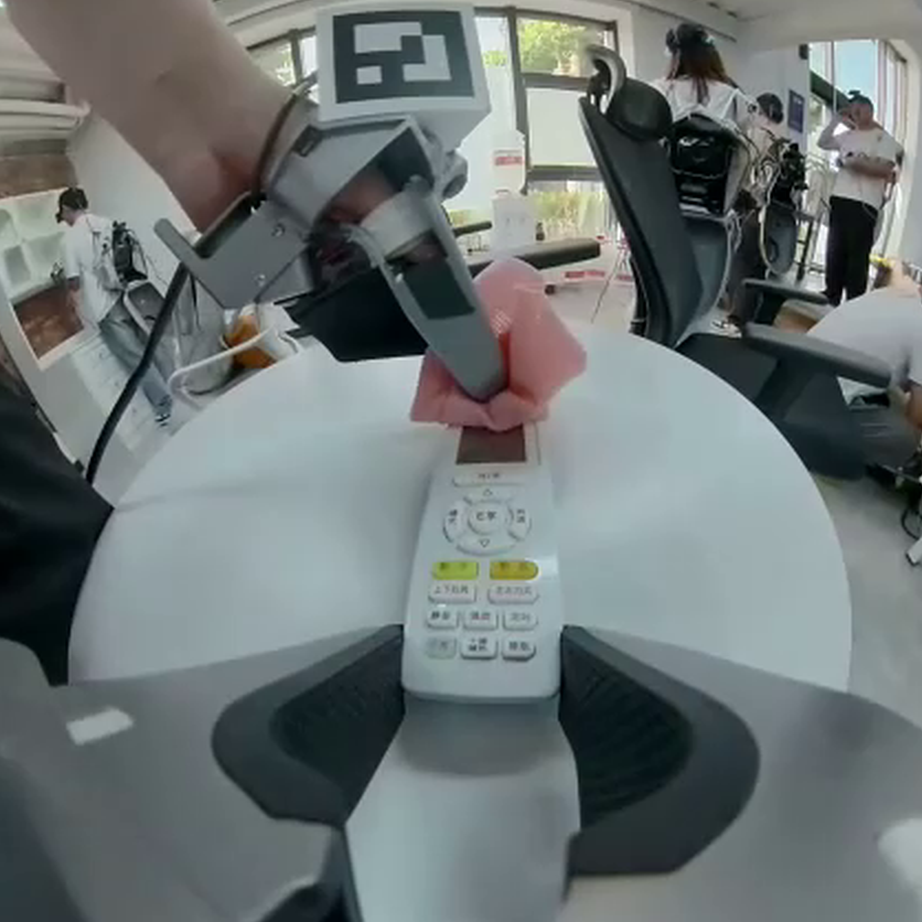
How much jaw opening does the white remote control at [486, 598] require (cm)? approx. 4.9 cm
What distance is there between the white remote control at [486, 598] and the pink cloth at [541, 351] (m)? approx. 0.118 m
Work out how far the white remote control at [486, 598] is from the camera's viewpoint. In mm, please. approx. 103 mm
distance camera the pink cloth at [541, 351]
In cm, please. approx. 15.9 cm
